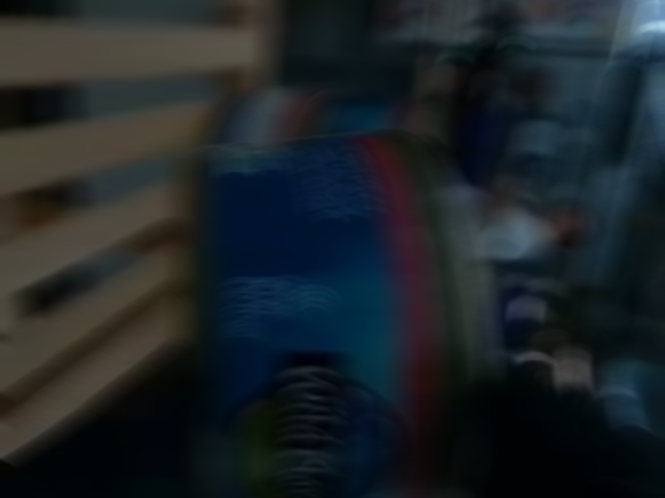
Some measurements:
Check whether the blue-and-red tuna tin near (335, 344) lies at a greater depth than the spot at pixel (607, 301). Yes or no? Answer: No
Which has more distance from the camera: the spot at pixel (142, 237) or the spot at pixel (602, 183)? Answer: The spot at pixel (602, 183)
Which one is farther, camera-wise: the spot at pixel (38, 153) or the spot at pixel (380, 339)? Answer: The spot at pixel (38, 153)
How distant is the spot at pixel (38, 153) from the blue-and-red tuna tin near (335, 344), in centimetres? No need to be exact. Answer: 11 centimetres
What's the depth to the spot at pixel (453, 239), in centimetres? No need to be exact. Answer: 9 centimetres
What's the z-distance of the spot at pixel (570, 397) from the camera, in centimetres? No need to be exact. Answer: 8 centimetres
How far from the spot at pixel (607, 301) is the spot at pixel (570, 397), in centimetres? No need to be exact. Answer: 507 centimetres
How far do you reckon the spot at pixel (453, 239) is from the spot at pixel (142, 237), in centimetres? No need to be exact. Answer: 14 centimetres
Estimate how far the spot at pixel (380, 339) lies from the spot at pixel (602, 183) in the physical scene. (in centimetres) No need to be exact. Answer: 485 centimetres
